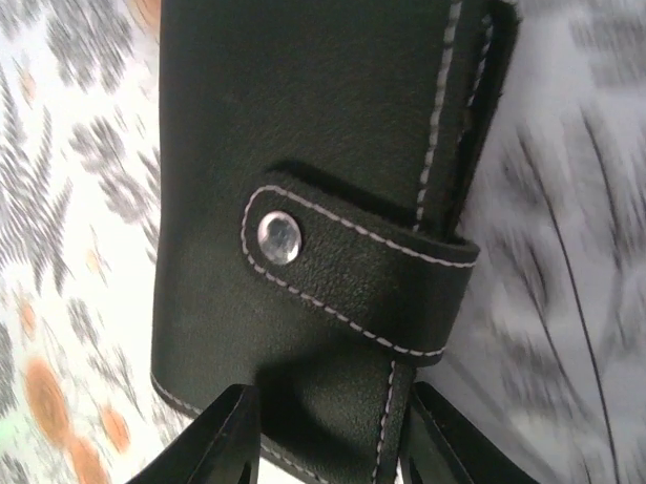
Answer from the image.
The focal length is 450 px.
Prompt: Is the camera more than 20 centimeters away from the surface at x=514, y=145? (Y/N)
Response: N.

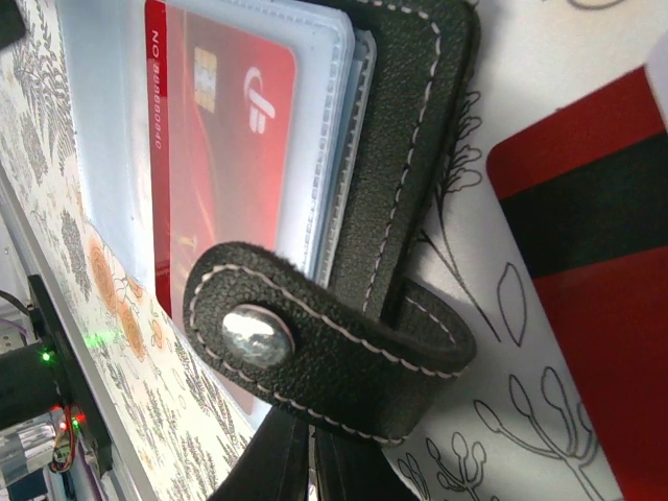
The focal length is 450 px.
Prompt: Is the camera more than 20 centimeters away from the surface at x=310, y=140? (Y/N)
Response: N.

